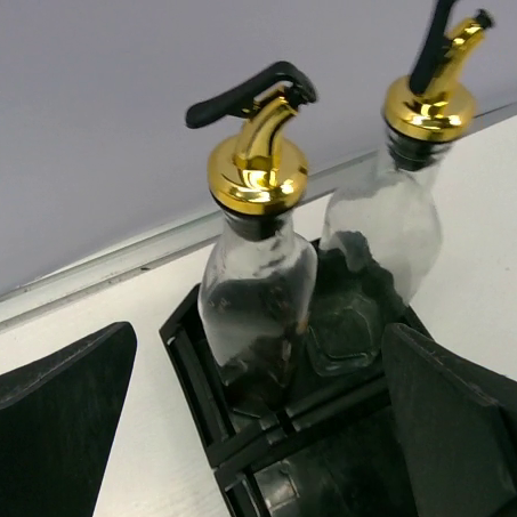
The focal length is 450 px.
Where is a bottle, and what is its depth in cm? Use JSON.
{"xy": [382, 231], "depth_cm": 22.3}
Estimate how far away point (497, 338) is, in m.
0.40
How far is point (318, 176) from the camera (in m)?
0.50
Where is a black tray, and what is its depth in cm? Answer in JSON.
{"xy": [310, 474], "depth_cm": 34.0}
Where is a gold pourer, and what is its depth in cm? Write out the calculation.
Position in the image: (258, 170)
Edge pixels: (242, 83), (287, 209)
Size in pixels = sqrt((287 - 242)**2 + (209 - 83)**2) = 134 px
Actual size ~ 4.3 cm
Distance from the camera = focal length * actual size / size in pixels = 450 * 4.3 / 134 = 14.4 cm
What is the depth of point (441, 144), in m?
0.17
